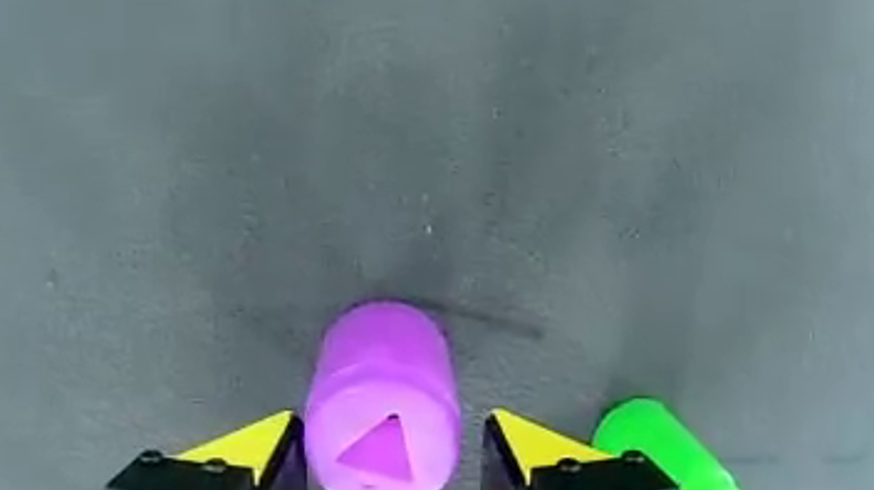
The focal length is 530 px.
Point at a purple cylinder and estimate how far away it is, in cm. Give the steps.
Position in the image: (382, 419)
Endpoints: (305, 407), (459, 407)
Span in the image = 459 − 305 = 154 px
True span ≈ 2.9 cm
Distance from the camera = focal length × true span / span in the image = 530 × 2.9 / 154 = 10.0 cm
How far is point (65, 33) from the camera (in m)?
0.135
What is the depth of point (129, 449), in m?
0.146
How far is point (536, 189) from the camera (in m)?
0.140
